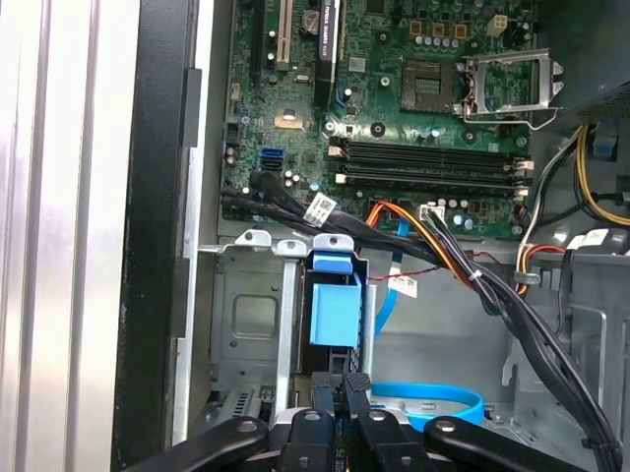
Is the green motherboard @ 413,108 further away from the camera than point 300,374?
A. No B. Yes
B
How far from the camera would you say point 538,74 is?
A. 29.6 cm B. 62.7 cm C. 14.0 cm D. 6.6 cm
A
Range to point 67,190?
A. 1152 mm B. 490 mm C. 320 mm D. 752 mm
C
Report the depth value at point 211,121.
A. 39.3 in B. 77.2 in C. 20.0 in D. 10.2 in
D
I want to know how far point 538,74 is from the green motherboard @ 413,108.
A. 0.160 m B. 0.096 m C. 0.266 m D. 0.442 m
B
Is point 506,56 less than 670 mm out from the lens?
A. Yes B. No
A
